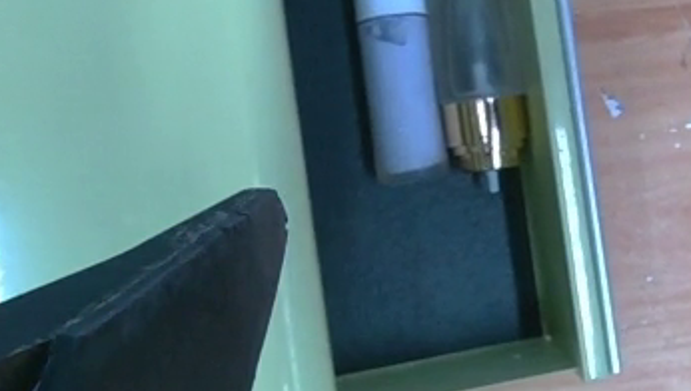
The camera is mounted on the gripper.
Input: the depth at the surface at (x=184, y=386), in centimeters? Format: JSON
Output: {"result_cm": 11.9}
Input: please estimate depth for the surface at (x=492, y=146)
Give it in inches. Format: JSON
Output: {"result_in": 14.4}
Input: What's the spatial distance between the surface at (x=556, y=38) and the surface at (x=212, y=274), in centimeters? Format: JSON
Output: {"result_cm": 24.8}
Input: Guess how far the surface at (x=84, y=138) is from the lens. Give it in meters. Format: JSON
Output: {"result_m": 0.233}
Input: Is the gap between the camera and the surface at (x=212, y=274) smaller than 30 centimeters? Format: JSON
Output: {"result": true}
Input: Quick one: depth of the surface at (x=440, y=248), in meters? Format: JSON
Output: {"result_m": 0.404}
